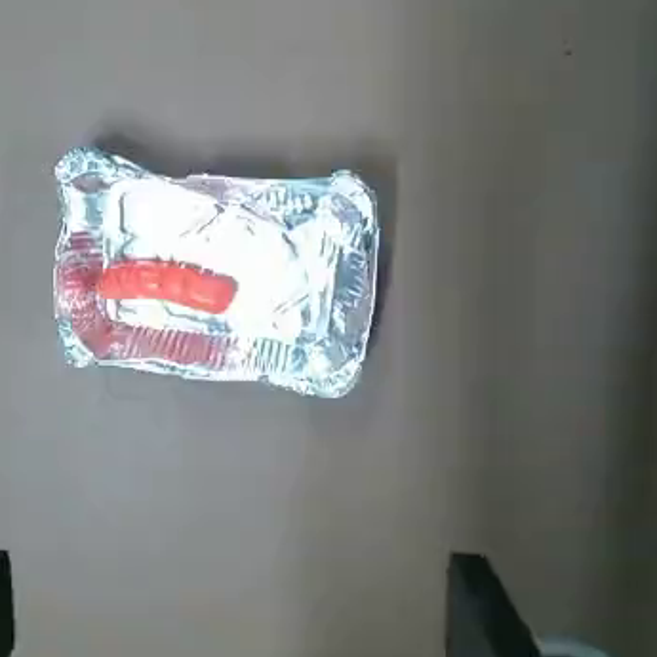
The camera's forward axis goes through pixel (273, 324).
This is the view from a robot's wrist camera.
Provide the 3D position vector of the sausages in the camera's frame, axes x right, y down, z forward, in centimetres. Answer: (-7.9, -3.0, 54.5)
